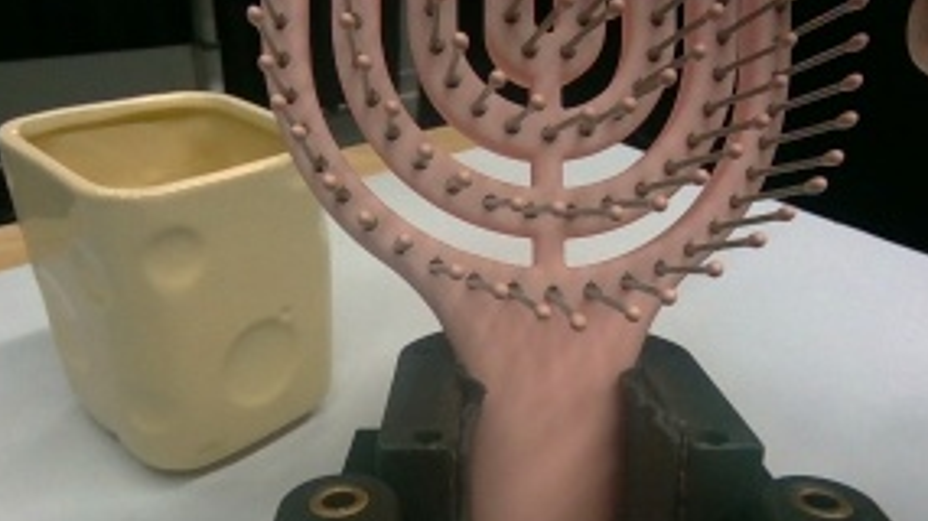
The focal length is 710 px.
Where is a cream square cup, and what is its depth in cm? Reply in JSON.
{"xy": [167, 210], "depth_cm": 19.5}
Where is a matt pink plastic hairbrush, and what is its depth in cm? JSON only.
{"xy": [545, 320], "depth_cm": 8.8}
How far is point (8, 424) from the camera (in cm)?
26.9
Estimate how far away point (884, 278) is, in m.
0.436
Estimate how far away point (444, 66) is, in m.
0.081
